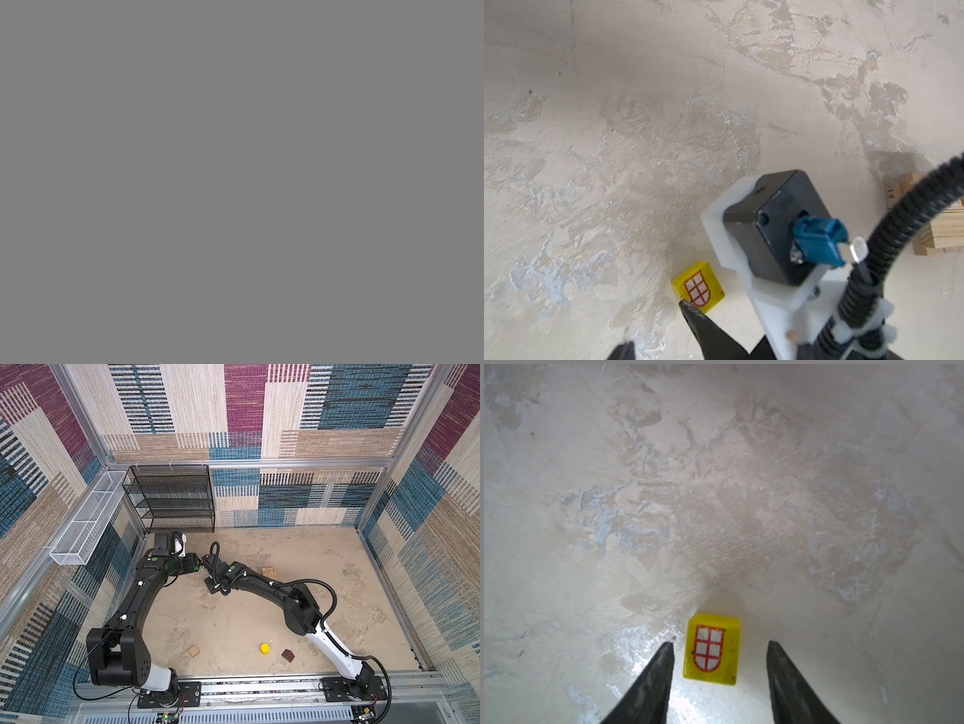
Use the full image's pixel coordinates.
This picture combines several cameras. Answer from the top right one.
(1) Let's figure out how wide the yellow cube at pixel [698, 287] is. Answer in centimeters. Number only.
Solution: 2.8
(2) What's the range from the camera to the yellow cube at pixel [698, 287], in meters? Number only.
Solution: 0.255
